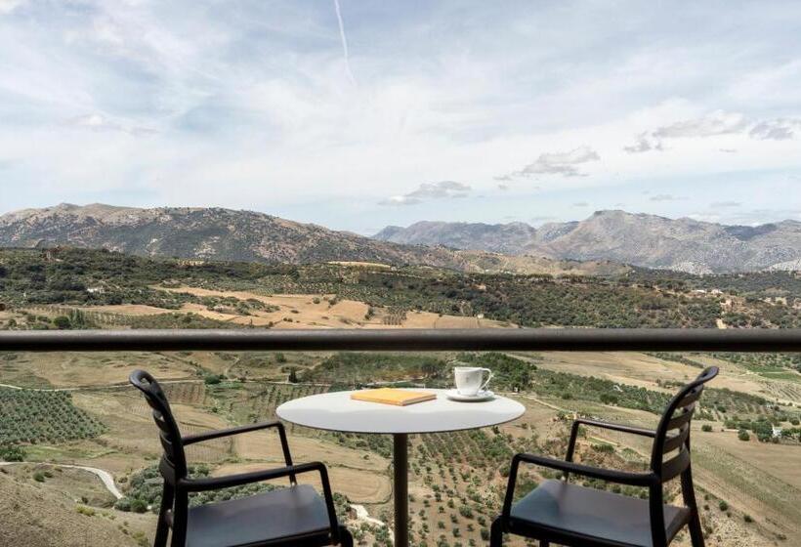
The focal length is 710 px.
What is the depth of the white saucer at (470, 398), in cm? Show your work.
Edge pixels: (445, 395), (495, 397)
Real span ≈ 16.4 cm
Span in the image = sqrt((495 - 445)^2 + (397 - 395)^2) = 50 px
Distance = focal length * real span / span in the image = 710 * 16.4 / 50 = 232.9 cm
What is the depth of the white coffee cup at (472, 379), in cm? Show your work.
Edge pixels: (453, 377), (492, 377)
Real span ≈ 12.5 cm
Span in the image = 492 - 453 = 39 px
Distance = focal length * real span / span in the image = 710 * 12.5 / 39 = 227.6 cm
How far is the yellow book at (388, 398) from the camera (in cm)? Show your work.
Edge pixels: (351, 393), (436, 398)
Real span ≈ 27.9 cm
Span in the image = sqrt((436 - 351)^2 + (398 - 393)^2) = 85 px
Distance = focal length * real span / span in the image = 710 * 27.9 / 85 = 233.0 cm
